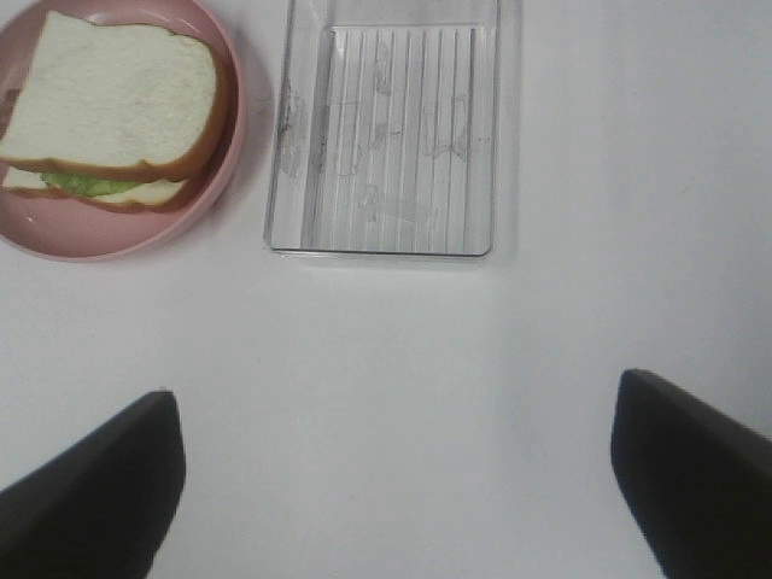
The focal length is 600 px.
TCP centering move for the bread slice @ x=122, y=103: Left by 15.6 cm / up by 3.4 cm
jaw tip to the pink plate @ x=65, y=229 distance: 37.1 cm
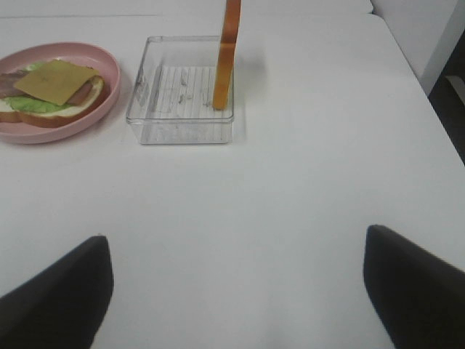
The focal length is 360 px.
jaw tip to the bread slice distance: 43.2 cm
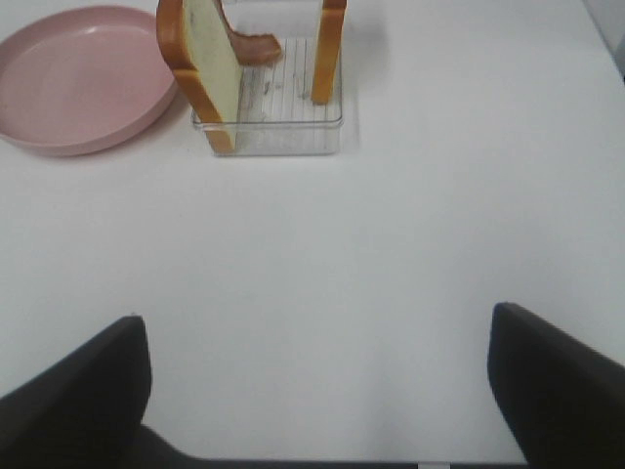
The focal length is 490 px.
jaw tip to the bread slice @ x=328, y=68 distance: 36.8 cm
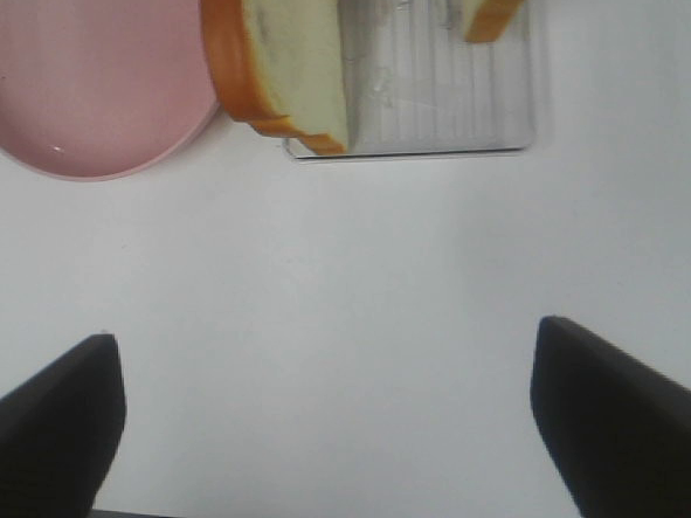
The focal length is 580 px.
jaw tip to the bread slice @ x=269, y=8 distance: 17.6 cm
